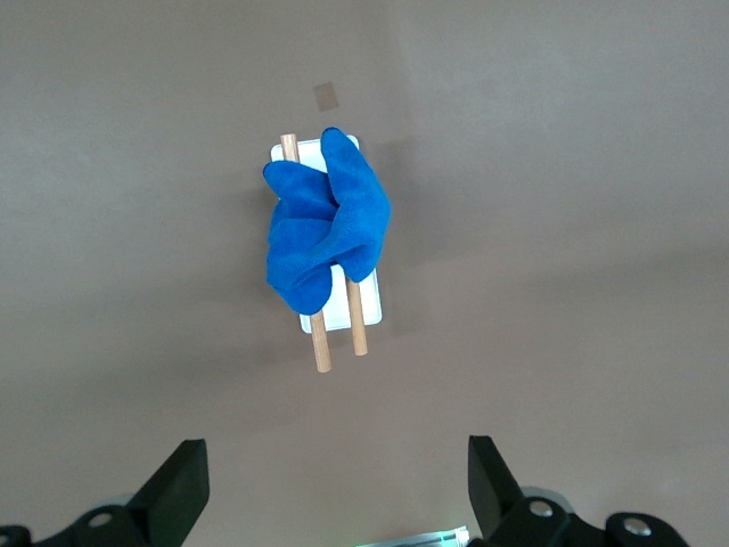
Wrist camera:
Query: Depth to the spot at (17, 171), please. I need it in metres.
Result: Roughly 0.52 m.
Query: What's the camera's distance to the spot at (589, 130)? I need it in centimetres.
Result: Somewhere near 55 cm.
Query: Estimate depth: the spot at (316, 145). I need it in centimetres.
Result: Maybe 53 cm.
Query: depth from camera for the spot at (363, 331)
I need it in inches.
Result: Estimated at 19 in.
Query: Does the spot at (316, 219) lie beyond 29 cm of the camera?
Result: Yes.
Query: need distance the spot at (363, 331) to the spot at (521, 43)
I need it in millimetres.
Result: Looks like 389 mm.
